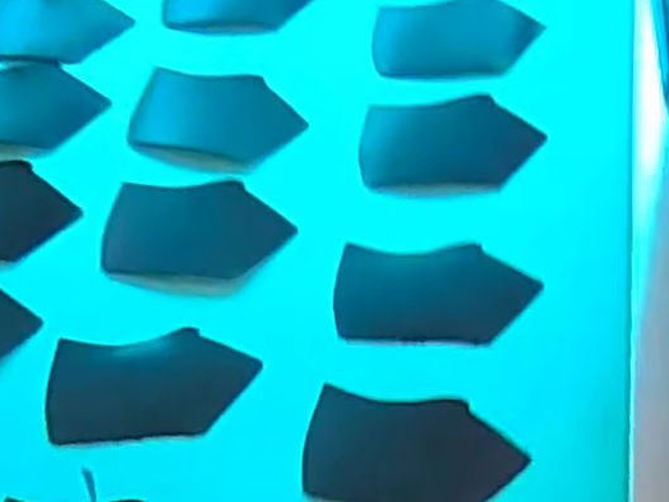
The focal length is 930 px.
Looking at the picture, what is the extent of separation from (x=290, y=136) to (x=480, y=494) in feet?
1.013

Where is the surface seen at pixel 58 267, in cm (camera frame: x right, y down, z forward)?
(-19.6, 1.2, 68.5)

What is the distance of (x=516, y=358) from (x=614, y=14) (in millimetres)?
302

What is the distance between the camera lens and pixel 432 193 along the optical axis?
0.679 metres

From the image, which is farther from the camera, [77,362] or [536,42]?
[536,42]

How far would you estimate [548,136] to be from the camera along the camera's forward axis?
682mm

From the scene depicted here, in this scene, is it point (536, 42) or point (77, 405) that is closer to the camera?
point (77, 405)

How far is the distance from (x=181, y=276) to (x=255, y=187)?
8.3cm

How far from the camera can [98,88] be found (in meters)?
0.765

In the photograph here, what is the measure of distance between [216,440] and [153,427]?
43 millimetres

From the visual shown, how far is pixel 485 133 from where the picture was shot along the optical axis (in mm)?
694

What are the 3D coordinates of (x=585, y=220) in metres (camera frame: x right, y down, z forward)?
(0.175, -0.021, 0.635)

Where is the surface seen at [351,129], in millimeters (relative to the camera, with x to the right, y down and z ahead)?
(14, -93, 713)

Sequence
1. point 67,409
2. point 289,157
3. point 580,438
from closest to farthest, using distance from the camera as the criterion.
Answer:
1. point 580,438
2. point 67,409
3. point 289,157

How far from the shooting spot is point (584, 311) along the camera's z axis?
599 millimetres

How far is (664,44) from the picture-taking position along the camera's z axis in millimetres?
669

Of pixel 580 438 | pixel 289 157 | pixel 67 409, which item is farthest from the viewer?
pixel 289 157

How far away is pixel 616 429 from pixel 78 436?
345 millimetres

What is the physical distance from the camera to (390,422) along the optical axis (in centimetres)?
59.1

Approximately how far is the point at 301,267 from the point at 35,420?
0.201 metres

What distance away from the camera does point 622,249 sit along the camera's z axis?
0.613m

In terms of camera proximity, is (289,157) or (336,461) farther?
(289,157)

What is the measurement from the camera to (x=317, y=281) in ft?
2.129
